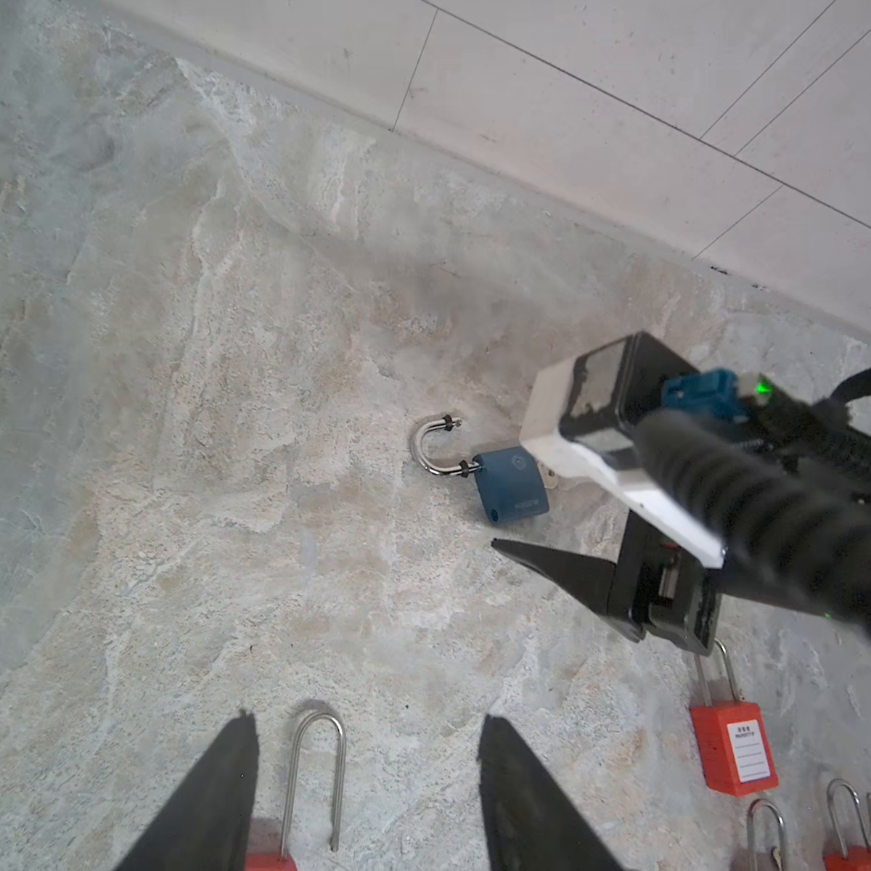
### Horizontal direction for moving the padlock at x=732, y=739 to the shackle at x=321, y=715? (left/right)
left

### Is 300mm forward too far, in the sense that the gripper's fingertips would go past the shackle? Reply YES or NO.
YES.

